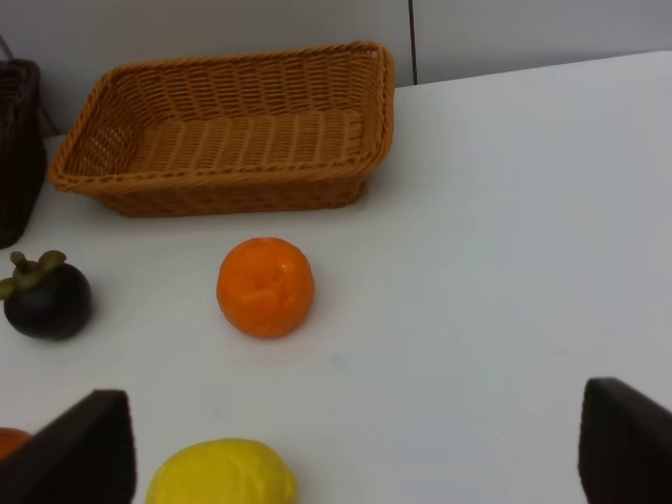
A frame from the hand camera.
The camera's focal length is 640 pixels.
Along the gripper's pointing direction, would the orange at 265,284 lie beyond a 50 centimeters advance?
no
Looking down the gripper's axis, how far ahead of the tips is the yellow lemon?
17.5 centimeters.
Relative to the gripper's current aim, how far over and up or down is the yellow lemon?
Move 5.4 centimeters left and 16.7 centimeters down.
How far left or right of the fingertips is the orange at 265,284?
Looks like 4.4 centimeters left.
